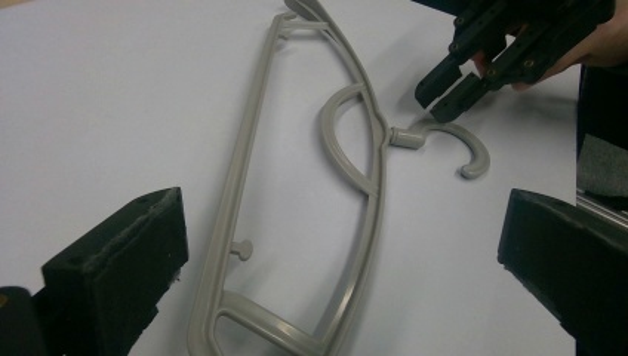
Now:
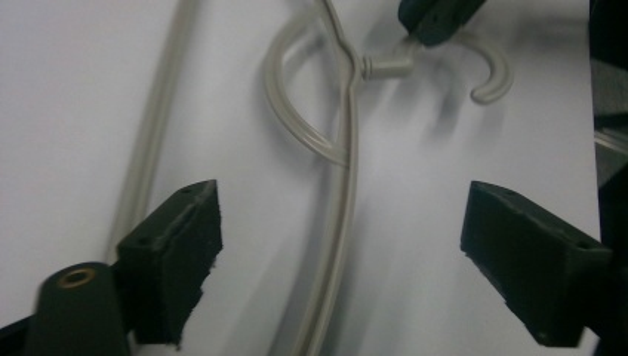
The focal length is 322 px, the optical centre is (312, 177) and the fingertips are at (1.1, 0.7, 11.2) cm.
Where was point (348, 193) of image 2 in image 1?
[378, 217]
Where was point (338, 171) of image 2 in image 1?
[373, 200]
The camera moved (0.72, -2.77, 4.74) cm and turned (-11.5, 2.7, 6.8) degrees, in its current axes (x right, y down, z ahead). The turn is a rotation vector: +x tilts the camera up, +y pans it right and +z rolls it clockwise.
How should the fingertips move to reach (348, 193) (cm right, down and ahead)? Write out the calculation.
Match in image 1: (378, 217)
Lens distortion: small
Without the rotation = (378, 217) rotated by (11.5, -2.7, -6.8) degrees = (363, 145)
Disparity in y = 145 − 193 = -48 px
Pixels from centre = 145 − 177 = -32 px
Depth = (focal length × move down − pixels from centre × move ahead) / disparity = (322 × (-2.77) − (-32) × 4.74) / (-48) = (-891.94 − (-151.68)) / (-48) = -740.26 / (-48) = 15.4 cm
Right of the camera = (x − centre x) × depth / focal length = (348 − 312) × 15.4 / 322 = 1.7 cm
Down from the camera = (y − centre y) × depth / focal length = (193 − 177) × 15.4 / 322 = 0.8 cm
From the fingertips = (right, down, depth) − fingertips = (1.7, 0.8, 15.4) − (1.1, 0.7, 11.2) = (0.6, 0.1, 4.2) cm
Between the fingers? no
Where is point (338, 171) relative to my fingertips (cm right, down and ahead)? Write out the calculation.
Match in image 1: (373, 200)
Lens distortion: small
Without the rotation = (373, 200) rotated by (11.5, -2.7, -6.8) degrees = (356, 129)
Disparity in y = 129 − 171 = -42 px
Pixels from centre = 129 − 177 = -48 px
Depth = (focal length × move down − pixels from centre × move ahead) / disparity = (322 × (-2.77) − (-48) × 4.74) / (-42) = (-891.94 − (-227.52)) / (-42) = -664.42 / (-42) = 15.8 cm
Right of the camera = (x − centre x) × depth / focal length = (338 − 312) × 15.8 / 322 = 1.3 cm
Down from the camera = (y − centre y) × depth / focal length = (171 − 177) × 15.8 / 322 = -0.3 cm
From the fingertips = (right, down, depth) − fingertips = (1.3, -0.3, 15.8) − (1.1, 0.7, 11.2) = (0.2, -1.0, 4.6) cm
Between the fingers? no
